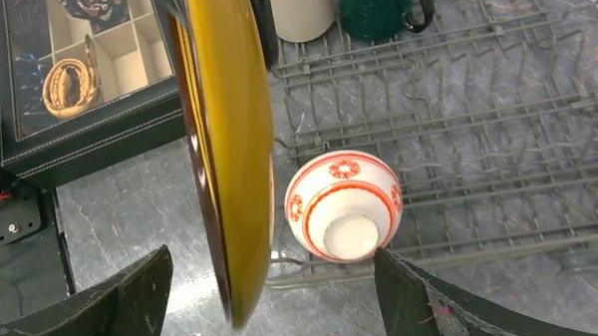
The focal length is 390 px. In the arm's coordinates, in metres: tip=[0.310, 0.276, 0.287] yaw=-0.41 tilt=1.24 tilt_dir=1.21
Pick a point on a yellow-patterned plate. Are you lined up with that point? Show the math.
Yellow-patterned plate: pixel (224, 89)
Where the gripper would land, going straight down: (272, 259)
Error right in the picture ≈ 0.005 m (measured parallel to the ground, though from here the point appears left of the landing spot)
Error up in the picture ≈ 0.010 m
Picture right, in the arm's axes = (cos(yaw), sin(yaw)) = (cos(-0.41), sin(-0.41)) = (0.917, -0.399)
Picture up, in the arm's axes = (-sin(yaw), cos(yaw)) = (0.399, 0.917)
Move = error right · picture right + error up · picture up = 0.005 · (0.917, -0.399) + 0.010 · (0.399, 0.917) = (0.009, 0.007) m
Target = tip + move = (0.310, 0.276) + (0.009, 0.007) = (0.319, 0.283) m
Distance to move = √(0.009² + 0.007²) = 0.011 m
Lined up (within 0.02 m)? 0.011 < 0.02, so yes
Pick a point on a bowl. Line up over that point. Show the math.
Bowl: pixel (344, 198)
Where the gripper would land, going straight down: (272, 259)
Error right in the picture ≈ 0.036 m
Error up in the picture ≈ 0.090 m
Picture right, in the arm's axes = (cos(yaw), sin(yaw)) = (cos(-0.41), sin(-0.41)) = (0.917, -0.399)
Picture up, in the arm's axes = (-sin(yaw), cos(yaw)) = (0.399, 0.917)
Move = error right · picture right + error up · picture up = 0.036 · (0.917, -0.399) + 0.090 · (0.399, 0.917) = (0.069, 0.068) m
Target = tip + move = (0.310, 0.276) + (0.069, 0.068) = (0.379, 0.344) m
Distance to move = √(0.069² + 0.068²) = 0.097 m
Lined up already (within 0.02 m)? 0.097 ≥ 0.02, so no
